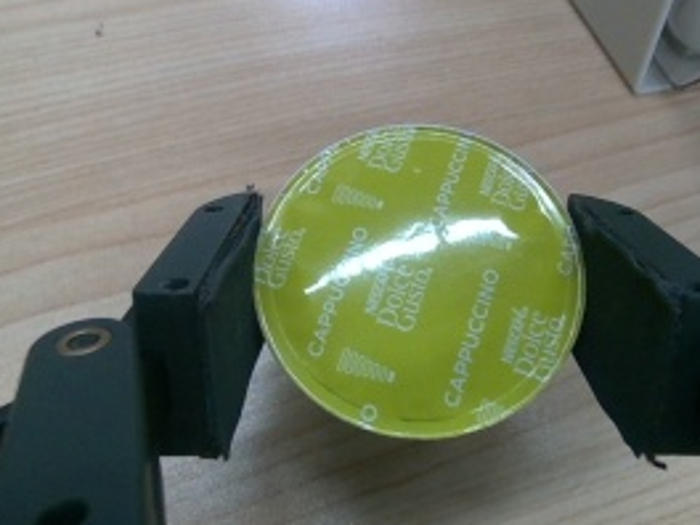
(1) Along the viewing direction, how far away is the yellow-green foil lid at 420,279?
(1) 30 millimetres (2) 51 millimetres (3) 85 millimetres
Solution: (3)
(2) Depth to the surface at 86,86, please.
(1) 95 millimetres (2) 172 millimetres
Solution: (2)
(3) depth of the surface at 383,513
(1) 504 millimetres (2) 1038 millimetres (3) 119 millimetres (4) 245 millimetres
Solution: (3)
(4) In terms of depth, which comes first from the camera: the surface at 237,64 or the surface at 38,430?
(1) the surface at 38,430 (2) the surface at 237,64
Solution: (1)
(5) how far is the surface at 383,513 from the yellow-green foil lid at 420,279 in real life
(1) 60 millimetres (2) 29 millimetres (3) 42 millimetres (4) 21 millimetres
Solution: (1)
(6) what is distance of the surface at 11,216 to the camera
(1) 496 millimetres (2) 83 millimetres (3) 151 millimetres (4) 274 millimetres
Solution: (3)
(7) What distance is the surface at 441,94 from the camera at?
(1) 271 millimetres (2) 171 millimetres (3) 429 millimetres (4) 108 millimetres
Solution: (2)
